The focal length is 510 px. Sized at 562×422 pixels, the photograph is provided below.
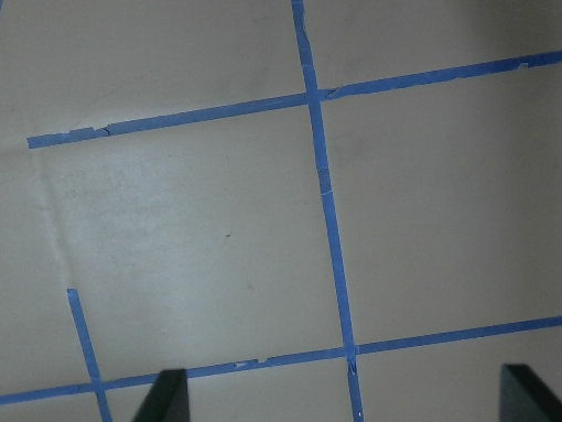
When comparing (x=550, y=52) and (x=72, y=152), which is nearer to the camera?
(x=550, y=52)

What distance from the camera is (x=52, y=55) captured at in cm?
42.9

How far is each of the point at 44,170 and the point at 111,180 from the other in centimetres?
5.9

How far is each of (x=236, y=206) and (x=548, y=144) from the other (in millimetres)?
275

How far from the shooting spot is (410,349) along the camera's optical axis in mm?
484

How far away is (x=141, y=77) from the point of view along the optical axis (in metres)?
0.430

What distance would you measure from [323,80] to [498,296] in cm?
25.4

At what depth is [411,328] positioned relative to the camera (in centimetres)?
47.9

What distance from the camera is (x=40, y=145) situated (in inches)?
17.69

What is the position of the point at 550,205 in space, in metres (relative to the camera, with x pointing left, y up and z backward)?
(-0.238, 0.005, -0.442)

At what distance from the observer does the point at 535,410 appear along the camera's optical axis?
122mm

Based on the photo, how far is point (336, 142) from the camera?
0.436 m

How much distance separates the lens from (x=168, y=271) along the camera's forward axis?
1.556 feet

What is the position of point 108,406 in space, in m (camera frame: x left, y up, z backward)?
(0.168, -0.190, -0.513)

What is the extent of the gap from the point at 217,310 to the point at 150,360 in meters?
0.084

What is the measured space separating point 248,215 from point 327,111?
114mm

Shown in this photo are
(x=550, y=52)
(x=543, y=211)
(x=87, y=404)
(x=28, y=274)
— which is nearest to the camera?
(x=550, y=52)

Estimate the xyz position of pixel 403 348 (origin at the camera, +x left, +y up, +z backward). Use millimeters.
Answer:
(-116, -130, -484)

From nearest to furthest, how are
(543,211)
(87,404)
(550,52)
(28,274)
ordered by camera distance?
(550,52) → (543,211) → (28,274) → (87,404)

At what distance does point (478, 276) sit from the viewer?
0.462 meters

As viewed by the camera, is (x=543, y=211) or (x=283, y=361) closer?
(x=543, y=211)

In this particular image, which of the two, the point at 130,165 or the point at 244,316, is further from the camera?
the point at 244,316

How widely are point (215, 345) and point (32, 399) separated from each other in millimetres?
191
